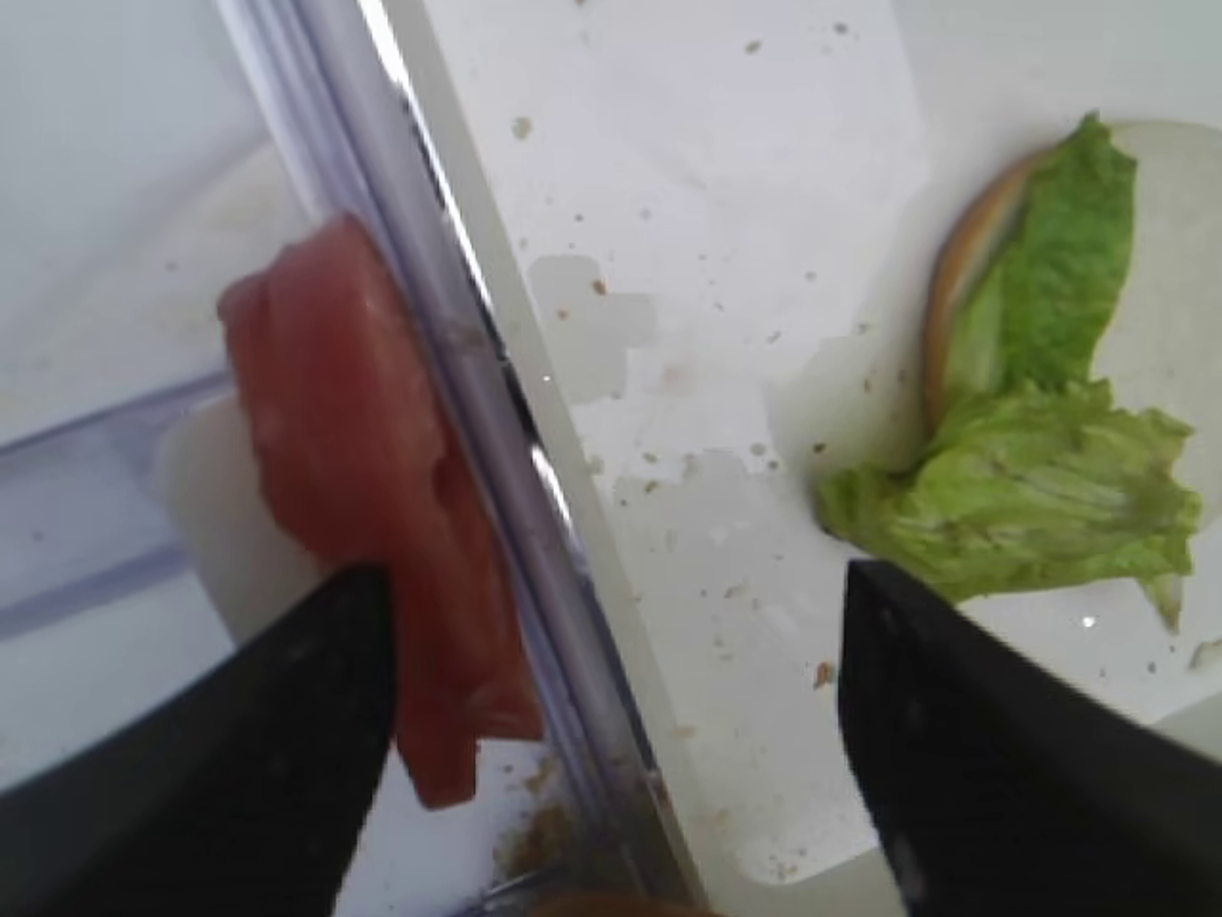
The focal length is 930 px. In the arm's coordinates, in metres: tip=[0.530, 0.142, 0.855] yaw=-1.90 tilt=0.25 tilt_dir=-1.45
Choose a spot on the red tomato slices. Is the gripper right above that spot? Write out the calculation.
Red tomato slices: pixel (354, 480)
Where the gripper would land: (533, 458)
Error right in the image ≈ -0.033 m
Error up in the image ≈ 0.018 m (as if seen from straight overhead; perspective puts the point's pixel below the landing spot)
Image right, in the arm's axes = (cos(yaw), sin(yaw)) = (cos(-1.90), sin(-1.90)) = (-0.323, -0.946)
Image up, in the arm's axes = (-sin(yaw), cos(yaw)) = (0.946, -0.323)
Move = error right * image right + error up * image up = -0.033 * (-0.323, -0.946) + 0.018 * (0.946, -0.323) = (0.028, 0.025) m
New position = tip + move = (0.530, 0.142) + (0.028, 0.025) = (0.558, 0.167) m
Distance to move = sqrt(0.028^2 + 0.025^2) = 0.038 m
Lined up (within 0.02 m)? 0.038 >= 0.02, so no
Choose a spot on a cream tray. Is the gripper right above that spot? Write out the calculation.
Cream tray: pixel (659, 449)
Where the gripper would land: (533, 458)
Error right in the image ≈ 0.027 m
Error up in the image ≈ 0.000 m
Image right, in the arm's axes = (cos(yaw), sin(yaw)) = (cos(-1.90), sin(-1.90)) = (-0.323, -0.946)
Image up, in the arm's axes = (-sin(yaw), cos(yaw)) = (0.946, -0.323)
Move = error right * image right + error up * image up = 0.027 * (-0.323, -0.946) + 0.000 * (0.946, -0.323) = (-0.009, -0.026) m
New position = tip + move = (0.530, 0.142) + (-0.009, -0.026) = (0.521, 0.116) m
Distance to move = sqrt((-0.009)^2 + (-0.026)^2) = 0.028 m
Lined up (within 0.02 m)? 0.028 >= 0.02, so no
